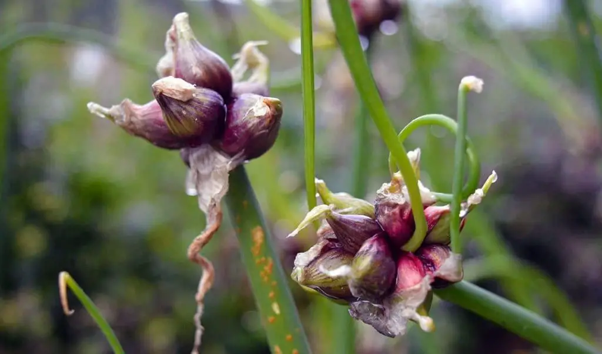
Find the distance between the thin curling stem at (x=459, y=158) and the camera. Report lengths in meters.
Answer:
0.194
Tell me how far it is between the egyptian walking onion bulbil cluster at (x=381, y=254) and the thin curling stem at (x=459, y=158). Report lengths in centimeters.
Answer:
2.8
